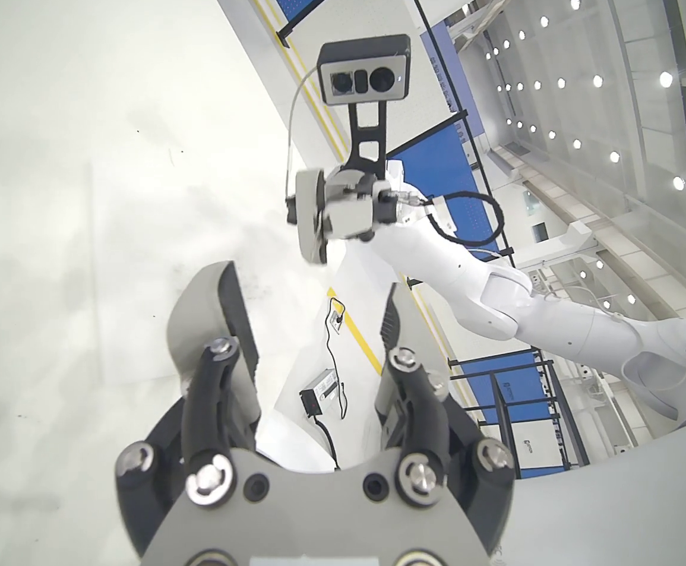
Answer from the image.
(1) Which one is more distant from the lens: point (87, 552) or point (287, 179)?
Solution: point (287, 179)
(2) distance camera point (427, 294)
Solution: 162.3 inches
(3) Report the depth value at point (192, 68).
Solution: 15.3 inches
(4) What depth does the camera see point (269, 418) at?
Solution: 13.5 inches
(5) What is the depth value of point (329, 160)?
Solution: 110.3 inches
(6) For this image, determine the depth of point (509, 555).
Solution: 11.6 inches
